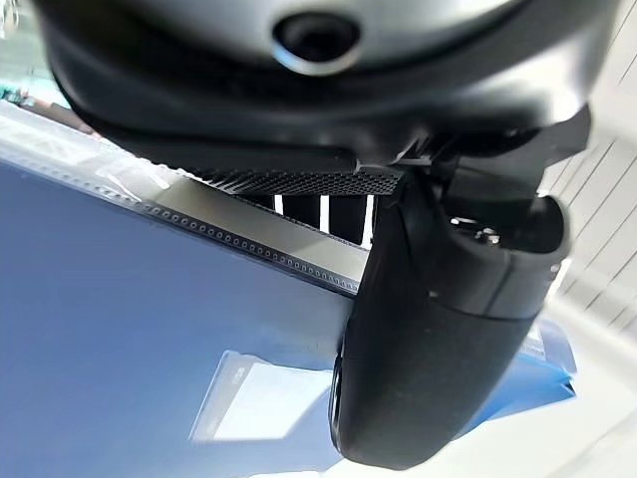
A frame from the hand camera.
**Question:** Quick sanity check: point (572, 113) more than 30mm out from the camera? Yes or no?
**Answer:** yes

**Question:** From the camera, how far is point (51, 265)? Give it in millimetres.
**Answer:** 93

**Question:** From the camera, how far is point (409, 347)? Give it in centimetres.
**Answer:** 6.2

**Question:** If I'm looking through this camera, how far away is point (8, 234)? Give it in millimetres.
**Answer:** 86

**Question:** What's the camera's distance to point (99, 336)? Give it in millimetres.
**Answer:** 110

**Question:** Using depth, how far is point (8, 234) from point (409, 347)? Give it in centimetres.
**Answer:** 10.9

